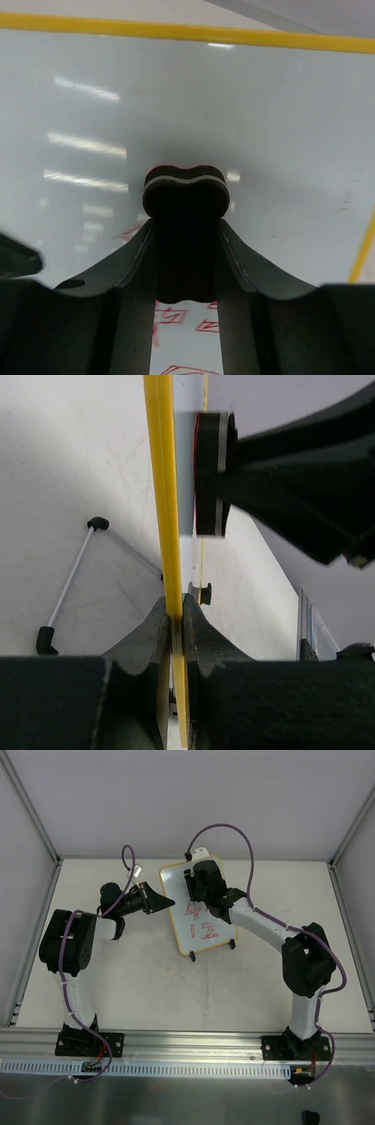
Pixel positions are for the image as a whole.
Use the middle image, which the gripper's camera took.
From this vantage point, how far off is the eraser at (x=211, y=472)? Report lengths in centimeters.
About 16.1 centimeters.
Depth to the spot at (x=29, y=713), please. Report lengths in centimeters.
About 3.0 centimeters.
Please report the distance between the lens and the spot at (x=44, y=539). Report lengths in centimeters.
About 26.4 centimeters.
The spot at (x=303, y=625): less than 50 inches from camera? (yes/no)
Yes.
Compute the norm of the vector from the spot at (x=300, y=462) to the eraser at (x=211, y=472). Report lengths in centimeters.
About 4.4 centimeters.
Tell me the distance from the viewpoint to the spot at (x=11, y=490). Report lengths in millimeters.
About 257 millimeters.
